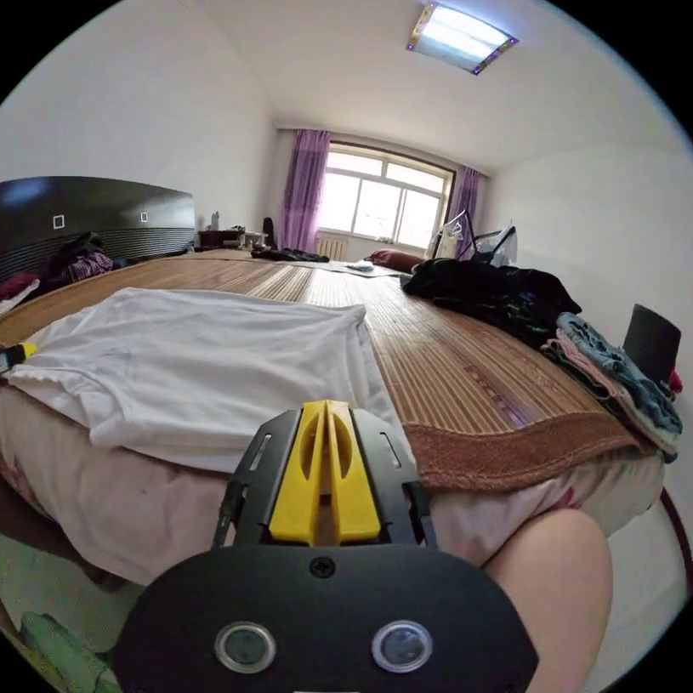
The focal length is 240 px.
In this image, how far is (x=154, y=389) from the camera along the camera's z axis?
0.21 metres

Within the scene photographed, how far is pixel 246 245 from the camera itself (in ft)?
9.78

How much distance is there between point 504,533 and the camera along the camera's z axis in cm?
14.8

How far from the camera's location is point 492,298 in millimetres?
848

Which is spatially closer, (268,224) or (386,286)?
(386,286)

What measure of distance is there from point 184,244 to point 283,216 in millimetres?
3241

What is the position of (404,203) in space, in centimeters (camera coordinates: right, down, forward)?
(140.8, -337.7, 515.0)

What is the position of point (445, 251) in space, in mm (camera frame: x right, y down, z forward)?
(1683, -1632, 3806)

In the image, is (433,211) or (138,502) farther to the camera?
(433,211)

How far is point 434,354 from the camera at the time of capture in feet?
1.46

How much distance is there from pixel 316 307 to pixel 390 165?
6031mm

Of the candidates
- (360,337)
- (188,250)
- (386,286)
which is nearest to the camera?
(360,337)

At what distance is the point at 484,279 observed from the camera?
2.922ft

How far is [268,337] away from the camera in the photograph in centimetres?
39.1

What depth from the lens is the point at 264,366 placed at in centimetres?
30.5

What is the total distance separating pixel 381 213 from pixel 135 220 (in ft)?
16.37

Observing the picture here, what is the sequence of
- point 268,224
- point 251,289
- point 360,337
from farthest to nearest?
1. point 268,224
2. point 251,289
3. point 360,337

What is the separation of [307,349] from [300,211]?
5.56 meters

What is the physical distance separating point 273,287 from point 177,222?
7.868 ft

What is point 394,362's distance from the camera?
383 millimetres

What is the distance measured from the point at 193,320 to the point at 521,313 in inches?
38.59

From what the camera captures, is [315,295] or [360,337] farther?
[315,295]

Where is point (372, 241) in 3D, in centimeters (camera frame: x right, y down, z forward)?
(62.1, -245.1, 537.0)
